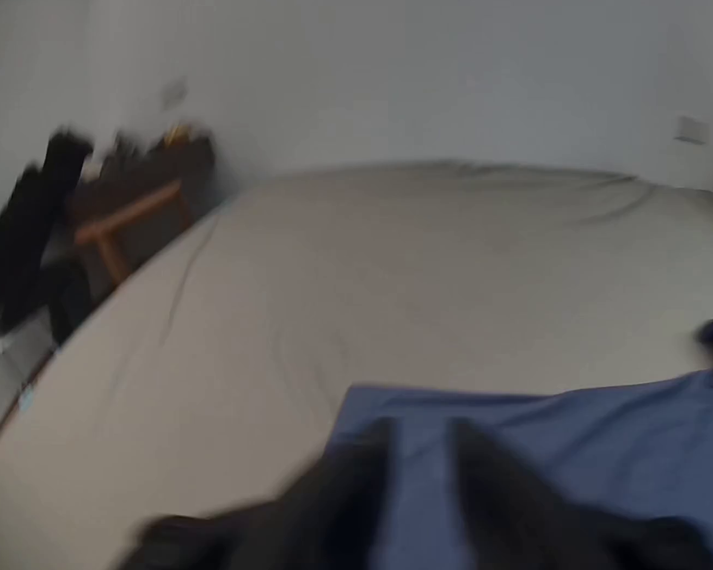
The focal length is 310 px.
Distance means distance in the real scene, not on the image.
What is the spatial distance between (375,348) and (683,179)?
4.690 feet

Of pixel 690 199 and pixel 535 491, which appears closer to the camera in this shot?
pixel 535 491

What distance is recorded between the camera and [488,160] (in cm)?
97.6

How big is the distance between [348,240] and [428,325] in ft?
0.876

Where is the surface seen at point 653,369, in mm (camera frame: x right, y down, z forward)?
(315, 96, 218)

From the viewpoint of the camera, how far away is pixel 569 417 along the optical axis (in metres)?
0.210

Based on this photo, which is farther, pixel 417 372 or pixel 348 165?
pixel 348 165

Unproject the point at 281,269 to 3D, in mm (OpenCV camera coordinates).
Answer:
(-127, -26, 516)

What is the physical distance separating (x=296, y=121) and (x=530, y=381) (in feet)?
3.829

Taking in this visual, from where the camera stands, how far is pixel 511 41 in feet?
2.336

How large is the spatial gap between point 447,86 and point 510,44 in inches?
10.49

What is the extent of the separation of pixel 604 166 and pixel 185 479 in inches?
54.48

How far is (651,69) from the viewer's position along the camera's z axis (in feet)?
1.815

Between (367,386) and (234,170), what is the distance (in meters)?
1.280

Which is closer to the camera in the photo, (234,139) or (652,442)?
(652,442)

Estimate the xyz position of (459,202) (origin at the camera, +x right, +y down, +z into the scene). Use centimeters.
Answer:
(22.3, -18.7, 64.5)

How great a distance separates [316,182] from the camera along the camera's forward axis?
925 mm

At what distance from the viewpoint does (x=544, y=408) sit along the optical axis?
22.5 centimetres

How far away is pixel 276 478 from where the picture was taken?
0.757 ft

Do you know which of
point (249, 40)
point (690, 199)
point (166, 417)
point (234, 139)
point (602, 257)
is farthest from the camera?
point (234, 139)

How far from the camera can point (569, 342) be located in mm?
283

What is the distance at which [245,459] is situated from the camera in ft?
0.814

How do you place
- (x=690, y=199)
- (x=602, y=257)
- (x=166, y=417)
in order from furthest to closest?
1. (x=690, y=199)
2. (x=602, y=257)
3. (x=166, y=417)
